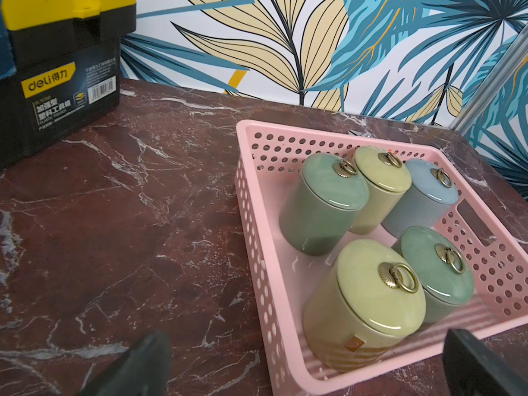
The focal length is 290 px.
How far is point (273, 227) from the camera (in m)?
0.35
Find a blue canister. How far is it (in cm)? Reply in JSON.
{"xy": [431, 195], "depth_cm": 36.9}
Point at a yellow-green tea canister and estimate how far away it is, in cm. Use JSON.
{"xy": [382, 168], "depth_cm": 35.1}
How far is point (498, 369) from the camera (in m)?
0.07
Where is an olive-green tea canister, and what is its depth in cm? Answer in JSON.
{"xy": [327, 199], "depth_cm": 28.9}
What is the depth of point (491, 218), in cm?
39.6
